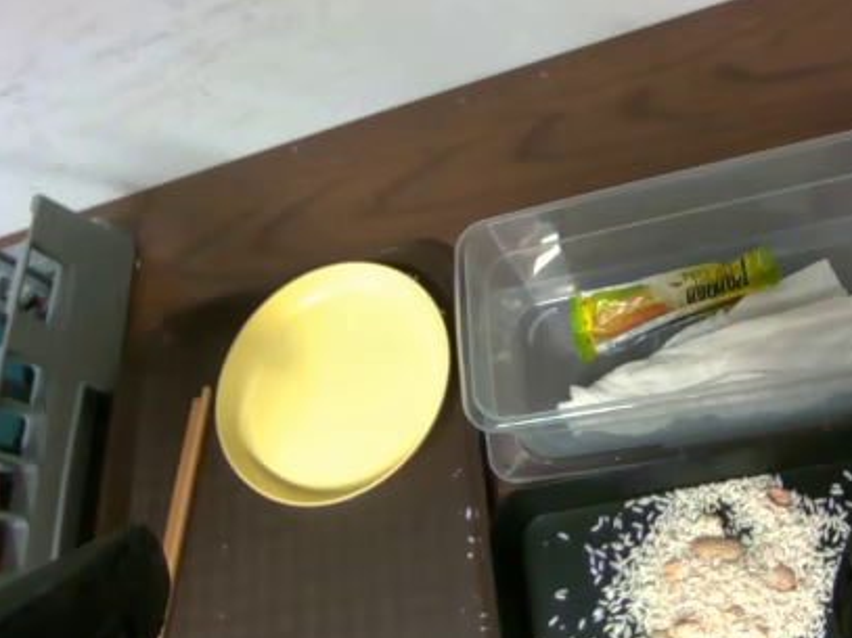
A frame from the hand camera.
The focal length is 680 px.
- fingertips to the brown tray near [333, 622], forward component along the gripper's pointing direction only?
- 24.6 cm
- How far should the hand move laterally to line up with the brown tray?
- left by 10.3 cm
- According to the camera on the gripper, do we move up or down to point at the brown tray?
- down
